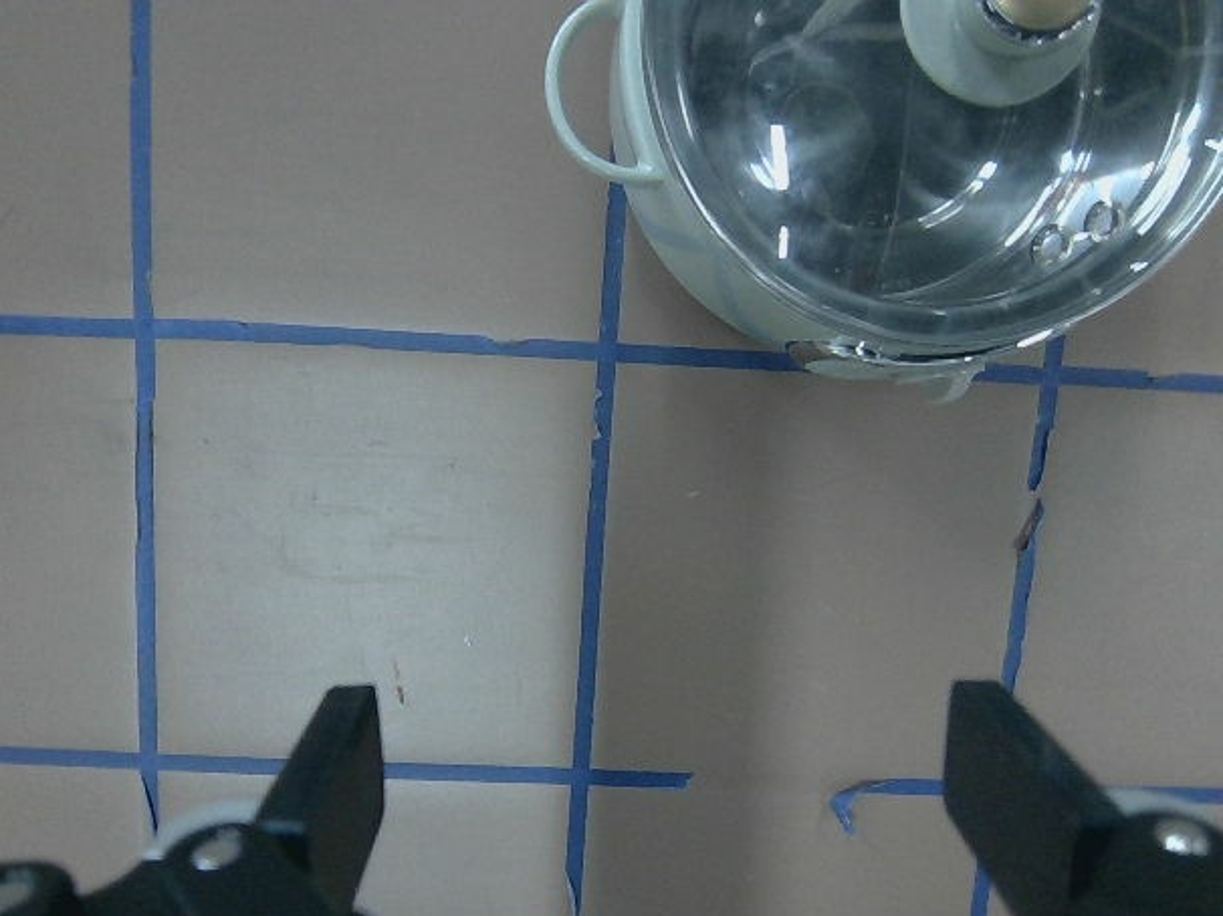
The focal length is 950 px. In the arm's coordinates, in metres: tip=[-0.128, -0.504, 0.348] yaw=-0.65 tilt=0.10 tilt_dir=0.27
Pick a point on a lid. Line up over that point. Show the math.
Lid: pixel (921, 216)
Where the gripper would land: (591, 471)
Error right in the image ≈ 0.155 m
Error up in the image ≈ 0.124 m
Image right, in the arm's axes = (cos(yaw), sin(yaw)) = (cos(-0.65), sin(-0.65)) = (0.796, -0.605)
Image up, in the arm's axes = (-sin(yaw), cos(yaw)) = (0.605, 0.796)
Move = error right · image right + error up · image up = 0.155 · (0.796, -0.605) + 0.124 · (0.605, 0.796) = (0.198, 0.005) m
Goal = tip + move = (-0.128, -0.504) + (0.198, 0.005) = (0.070, -0.499) m
Distance to move = √(0.198² + 0.005²) = 0.198 m
Already lined up (within 0.02 m)? 0.198 ≥ 0.02, so no
